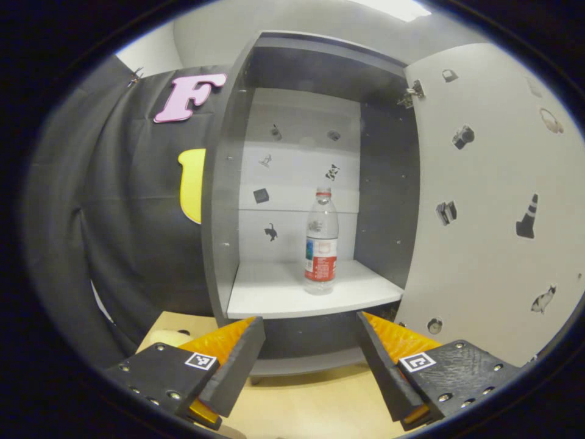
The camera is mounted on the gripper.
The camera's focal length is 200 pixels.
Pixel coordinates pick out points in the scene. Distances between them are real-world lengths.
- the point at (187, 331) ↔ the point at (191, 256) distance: 34.9 centimeters
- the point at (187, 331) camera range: 55.7 centimeters
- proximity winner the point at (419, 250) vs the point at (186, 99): The point at (419, 250)
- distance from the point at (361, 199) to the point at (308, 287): 35.5 centimeters
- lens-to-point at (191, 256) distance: 64.0 centimeters
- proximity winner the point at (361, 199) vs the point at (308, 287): The point at (308, 287)
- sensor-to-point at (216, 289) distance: 25.8 centimeters
